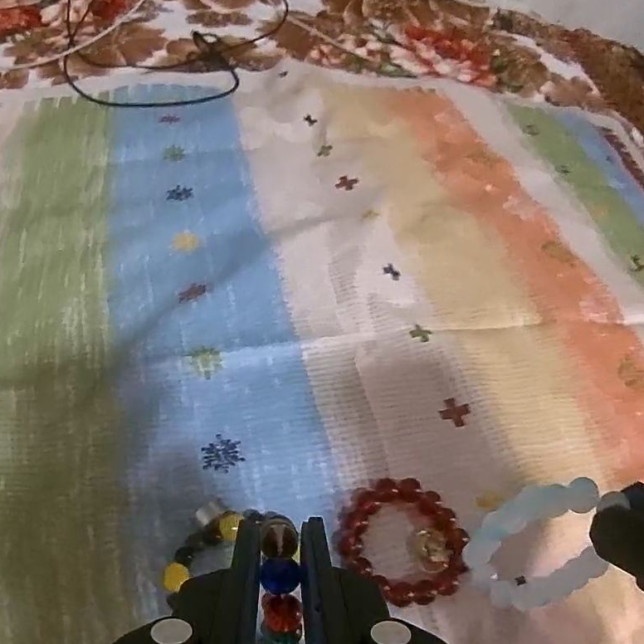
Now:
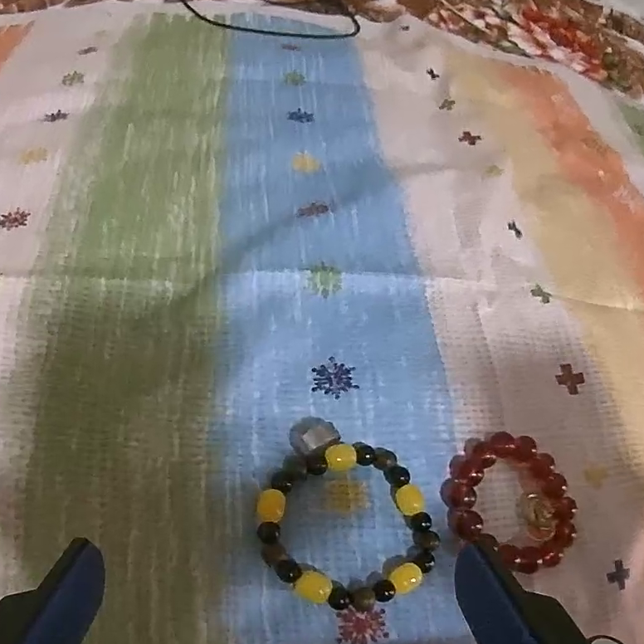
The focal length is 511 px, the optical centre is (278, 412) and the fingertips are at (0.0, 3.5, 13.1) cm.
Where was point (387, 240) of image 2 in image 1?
[264, 310]
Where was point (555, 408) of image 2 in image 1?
[441, 444]
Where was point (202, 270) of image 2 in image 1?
[97, 369]
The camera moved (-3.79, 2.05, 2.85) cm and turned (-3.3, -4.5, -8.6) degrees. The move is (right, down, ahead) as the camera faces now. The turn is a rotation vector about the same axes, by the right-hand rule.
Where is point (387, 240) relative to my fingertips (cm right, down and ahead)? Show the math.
Same point in image 1: (264, 310)
Lens distortion: too large to triangulate
Estimated depth ≈ 28.9 cm
Right of the camera ≈ 6.5 cm
Down from the camera ≈ -10.3 cm
From the fingertips = (right, down, depth) - fingertips = (6.5, -10.3, 28.9) - (0.0, 3.5, 13.1) = (6.5, -13.8, 15.8) cm
If I closed now, would that point be between the fingertips? no
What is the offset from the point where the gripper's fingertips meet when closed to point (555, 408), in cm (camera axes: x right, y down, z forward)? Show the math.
Same point in image 1: (441, 444)
Lens distortion: too large to triangulate
Estimated depth ≈ 25.3 cm
Right of the camera ≈ 15.3 cm
Down from the camera ≈ -0.2 cm
From the fingertips = (right, down, depth) - fingertips = (15.3, -0.2, 25.3) - (0.0, 3.5, 13.1) = (15.3, -3.7, 12.2) cm
If I closed now, would that point be between the fingertips? no
